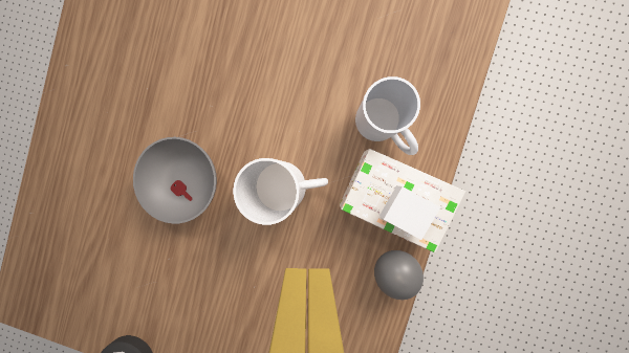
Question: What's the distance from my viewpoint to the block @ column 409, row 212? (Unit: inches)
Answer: 12.3

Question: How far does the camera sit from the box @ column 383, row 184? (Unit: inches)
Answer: 13.4

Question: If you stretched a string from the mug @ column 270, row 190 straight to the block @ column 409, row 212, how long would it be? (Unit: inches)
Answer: 8.2

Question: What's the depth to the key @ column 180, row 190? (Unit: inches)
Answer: 15.8

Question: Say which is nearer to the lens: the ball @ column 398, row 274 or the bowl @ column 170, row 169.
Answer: ball

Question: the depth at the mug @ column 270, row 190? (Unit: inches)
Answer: 15.7

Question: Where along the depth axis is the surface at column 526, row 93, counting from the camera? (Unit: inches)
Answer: 40.9

